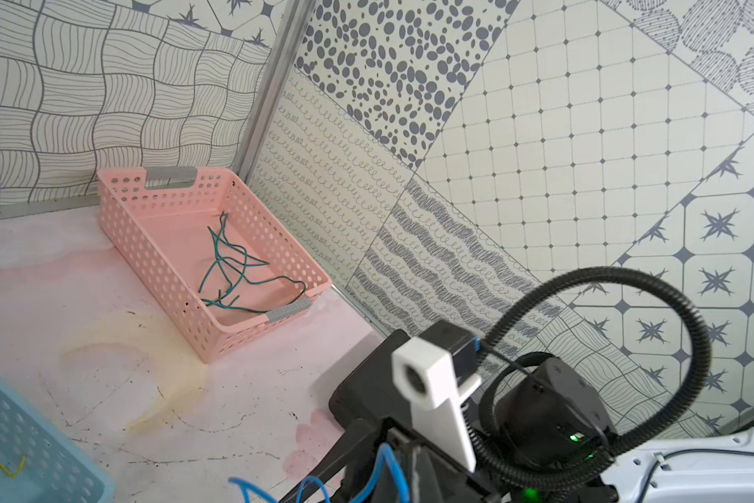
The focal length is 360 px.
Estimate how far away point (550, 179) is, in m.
0.572
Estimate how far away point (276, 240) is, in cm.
62.5
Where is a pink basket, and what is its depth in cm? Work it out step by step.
Pixel: (161, 206)
Opposite edges: (144, 284), (256, 197)
Apparent size = sqrt((256 - 144)^2 + (284 - 197)^2) = 142 px
Actual size ≈ 22.5 cm
Depth = focal length * actual size / apparent size = 360 * 22.5 / 142 = 57.0 cm
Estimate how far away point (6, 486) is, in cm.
29.9
